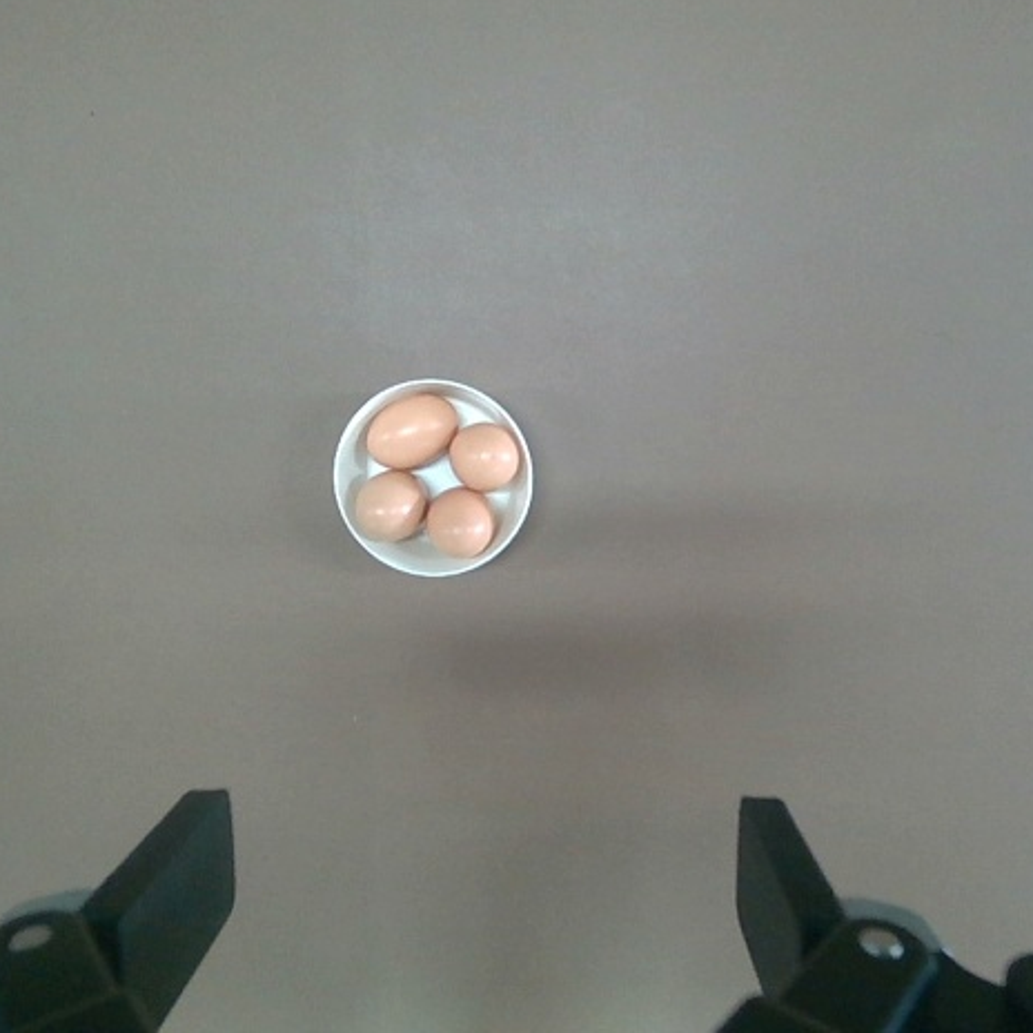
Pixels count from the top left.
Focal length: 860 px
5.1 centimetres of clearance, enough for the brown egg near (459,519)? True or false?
true
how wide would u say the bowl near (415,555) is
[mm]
119 millimetres
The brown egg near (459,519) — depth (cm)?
51.6 centimetres
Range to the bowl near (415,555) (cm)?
53.0 centimetres
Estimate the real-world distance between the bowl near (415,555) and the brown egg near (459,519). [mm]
39 millimetres
